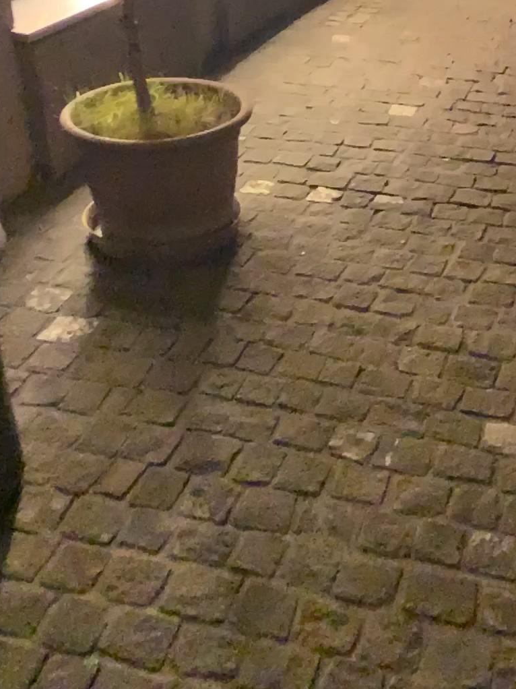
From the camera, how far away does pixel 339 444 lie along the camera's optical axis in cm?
211

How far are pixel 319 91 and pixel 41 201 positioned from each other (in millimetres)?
1282

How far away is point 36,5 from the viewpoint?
3190 millimetres

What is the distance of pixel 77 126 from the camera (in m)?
2.61

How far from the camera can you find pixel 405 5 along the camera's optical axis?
475 centimetres

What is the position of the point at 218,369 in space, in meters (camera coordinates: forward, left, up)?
(2.33, 0.09, -0.05)

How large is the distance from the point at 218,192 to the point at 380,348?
0.65 meters

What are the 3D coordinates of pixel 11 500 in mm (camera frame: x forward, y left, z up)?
(1960, 439, -275)

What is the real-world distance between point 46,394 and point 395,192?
129cm

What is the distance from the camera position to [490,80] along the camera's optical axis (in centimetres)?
389

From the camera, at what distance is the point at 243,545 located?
6.18ft

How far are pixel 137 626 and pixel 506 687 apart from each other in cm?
57

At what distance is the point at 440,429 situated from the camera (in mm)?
2129

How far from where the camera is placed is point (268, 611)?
1757 mm

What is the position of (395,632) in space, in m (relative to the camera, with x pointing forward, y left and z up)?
(1.71, -0.21, -0.44)

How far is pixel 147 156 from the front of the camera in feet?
8.34
